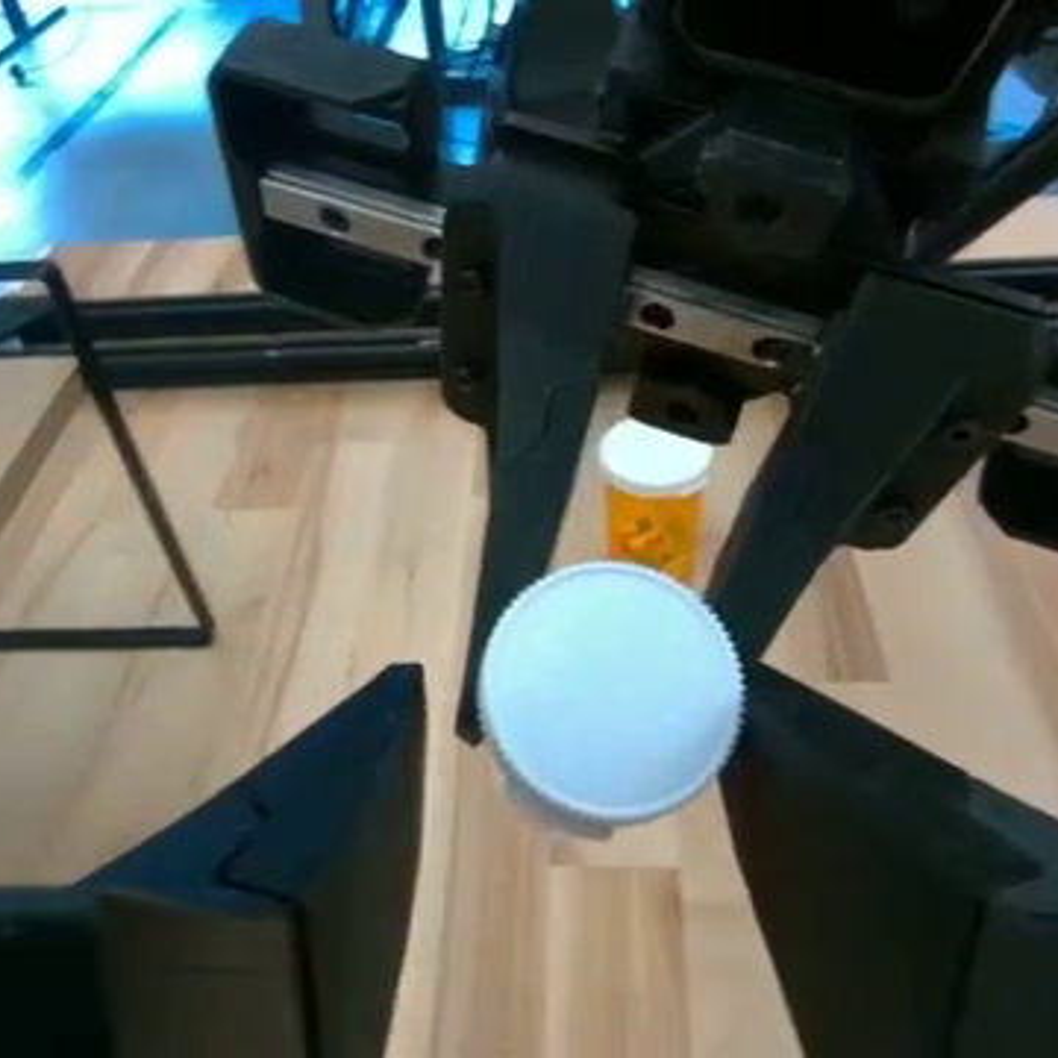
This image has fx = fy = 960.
Width-wise, the white cap at (x=615, y=692) comes in at 1 inch.
The camera is separated from the white cap at (x=615, y=692) by 4 inches.
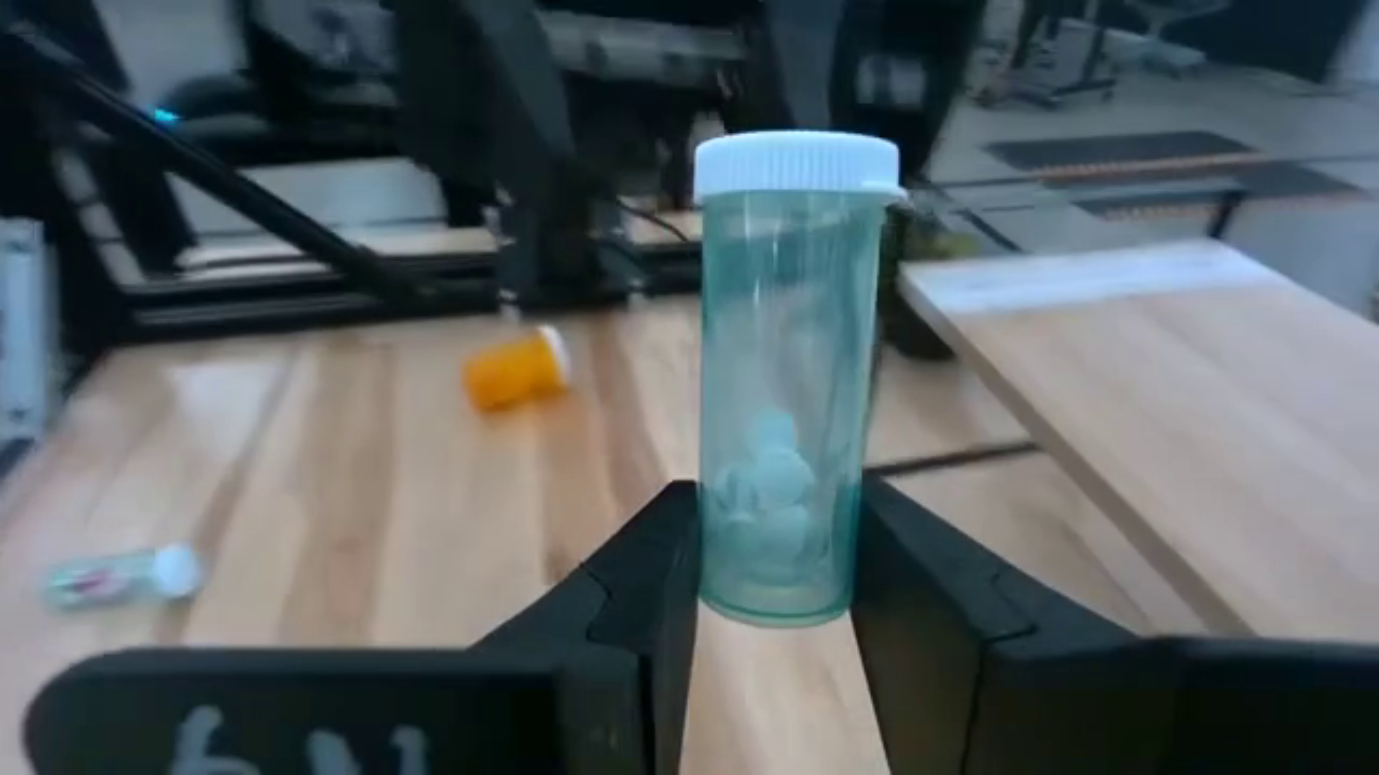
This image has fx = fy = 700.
Width-wise, the teal bottle at (x=787, y=388) comes in at 1 inch.
The camera is separated from the teal bottle at (x=787, y=388) by 4 inches.
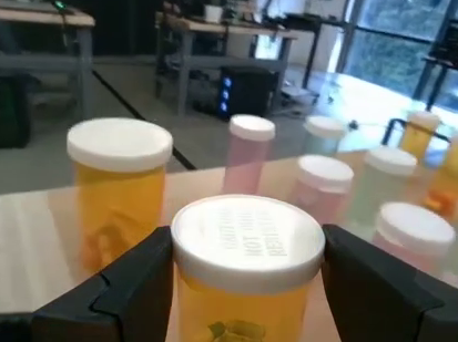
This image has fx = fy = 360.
The camera is separated from the white cap at (x=247, y=245) by 4 inches.
